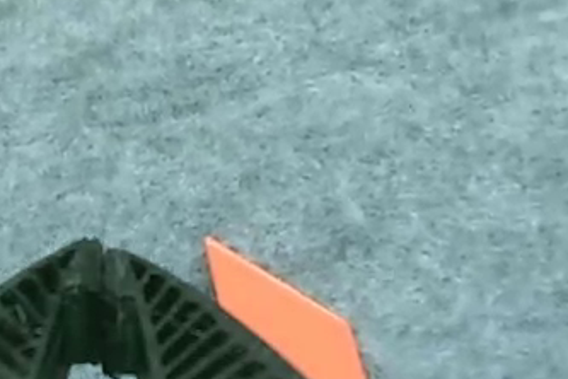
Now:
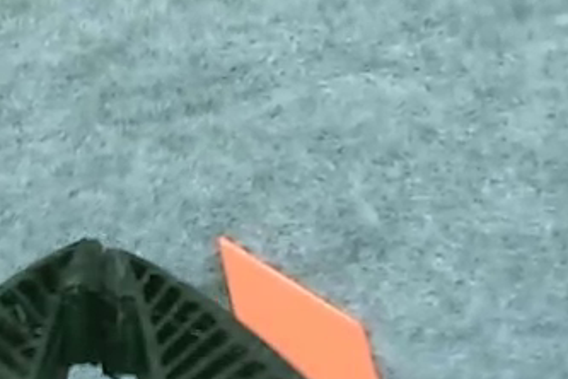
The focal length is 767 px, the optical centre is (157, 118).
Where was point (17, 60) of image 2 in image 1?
[4, 63]
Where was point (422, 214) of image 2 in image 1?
[408, 212]
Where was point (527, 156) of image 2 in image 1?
[513, 152]
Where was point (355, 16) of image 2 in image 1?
[341, 15]
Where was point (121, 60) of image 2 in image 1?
[108, 62]
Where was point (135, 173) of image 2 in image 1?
[122, 175]
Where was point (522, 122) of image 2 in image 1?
[508, 118]
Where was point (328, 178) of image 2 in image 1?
[314, 177]
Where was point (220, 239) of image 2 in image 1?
[207, 239]
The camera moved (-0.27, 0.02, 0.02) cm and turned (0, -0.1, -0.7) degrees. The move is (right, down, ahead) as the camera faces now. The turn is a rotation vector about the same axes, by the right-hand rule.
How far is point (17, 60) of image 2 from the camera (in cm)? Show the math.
Match in image 1: (4, 63)
Lens distortion: small
Corrected for the turn = (4, 63) rotated by (0, 0.1, 0.7) degrees = (6, 61)
Parallax in x = 6 − 17 = -11 px
Pixels from centre = 6 − 157 = -151 px
Depth = (focal length × move right − pixels from centre × move ahead) ÷ parallax = (767 × (-0.27) − (-151) × 0.02) ÷ (-11) = (-207.09 − (-3.02)) ÷ (-11) = -204.07 ÷ (-11) = 18.6 cm
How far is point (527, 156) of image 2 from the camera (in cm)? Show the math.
Match in image 1: (513, 152)
Lens distortion: small
Corrected for the turn = (513, 152) rotated by (0, 0.1, 0.7) degrees = (514, 156)
Parallax in x = 514 − 527 = -13 px
Pixels from centre = 514 − 157 = 357 px
Depth = (focal length × move right − pixels from centre × move ahead) ÷ parallax = (767 × (-0.27) − 357 × 0.02) ÷ (-13) = (-207.09 − 7.14) ÷ (-13) = -214.23 ÷ (-13) = 16.5 cm
